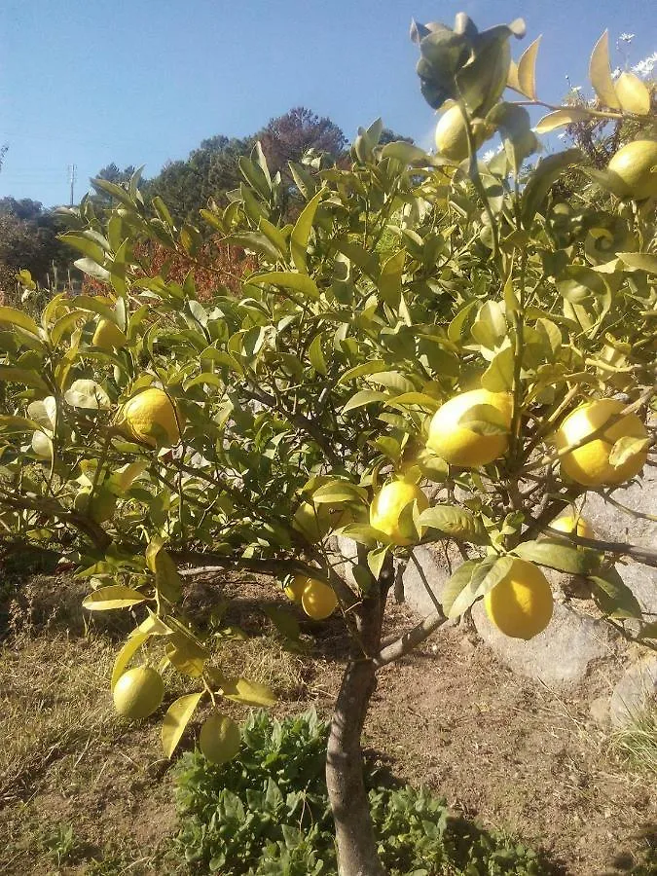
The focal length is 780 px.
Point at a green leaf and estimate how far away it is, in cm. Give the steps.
Position in the image: (304, 232)
Opposite edges: (295, 267), (320, 189)
Span in pixels = √((320 - 295)² + (267 - 189)²) = 82 px
Actual span ≈ 8.5 cm
Distance = focal length · actual span / span in pixels = 780 · 8.5 / 82 = 80.9 cm
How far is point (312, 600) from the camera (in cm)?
116.0
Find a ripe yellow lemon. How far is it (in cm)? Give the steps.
Position in the image: (601, 446)
Opposite edges: (589, 486), (609, 398)
Span in pixels = √((609 - 589)² + (486 - 398)²) = 90 px
Actual span ≈ 7.3 cm
Distance = focal length · actual span / span in pixels = 780 · 7.3 / 90 = 63.3 cm
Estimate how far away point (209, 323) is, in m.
1.01
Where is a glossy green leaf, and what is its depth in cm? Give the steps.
Position in the image: (560, 556)
Opposite edges: (515, 548), (599, 564)
Span in pixels = √((599 - 515)² + (564 - 548)²) = 86 px
Actual span ≈ 6.6 cm
Distance = focal length · actual span / span in pixels = 780 · 6.6 / 86 = 59.9 cm
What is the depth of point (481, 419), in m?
0.58
